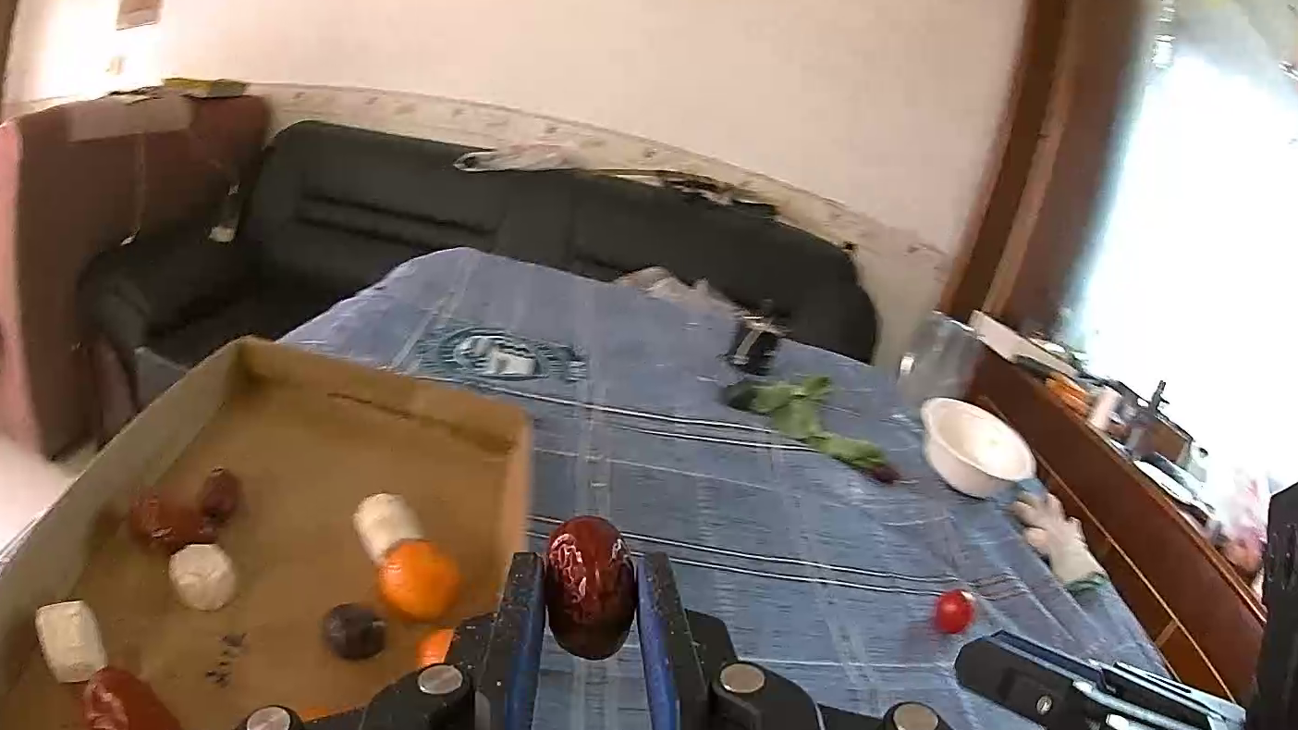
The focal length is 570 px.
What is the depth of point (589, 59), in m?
1.415
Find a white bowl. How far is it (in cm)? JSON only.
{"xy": [975, 467], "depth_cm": 47.8}
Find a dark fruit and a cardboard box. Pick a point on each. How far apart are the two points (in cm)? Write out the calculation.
Dark fruit: pixel (591, 567), depth ≈ 11.1 cm
Cardboard box: pixel (313, 434), depth ≈ 31.7 cm
Offset in the image plane ≈ 17.0 cm
Depth offset = 31.7 − 11.1 = 20.6 cm
Distance = √(offset in the image plane² + depth offset²) = √(17.0² + 20.6²) = 26.7 cm
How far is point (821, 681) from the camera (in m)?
0.262
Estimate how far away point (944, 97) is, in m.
1.319
